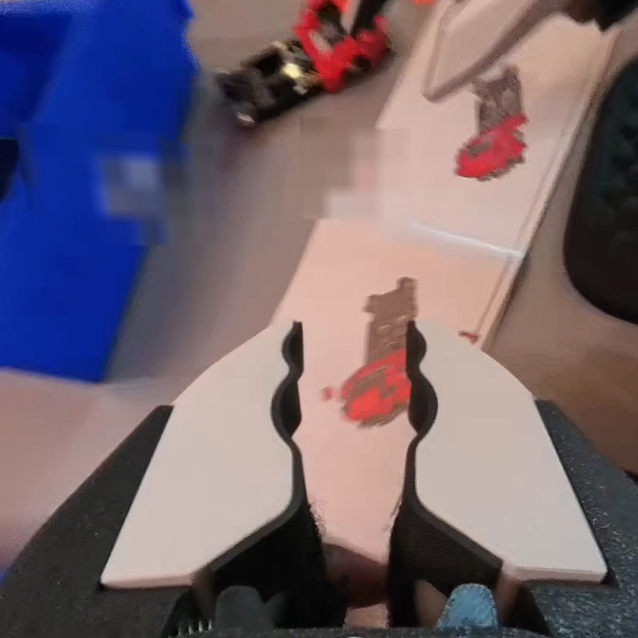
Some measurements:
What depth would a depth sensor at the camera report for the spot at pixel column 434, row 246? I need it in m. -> 0.281 m.
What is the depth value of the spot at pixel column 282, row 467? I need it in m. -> Roughly 0.078 m from the viewpoint.
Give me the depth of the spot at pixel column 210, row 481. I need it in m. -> It's about 0.077 m away.
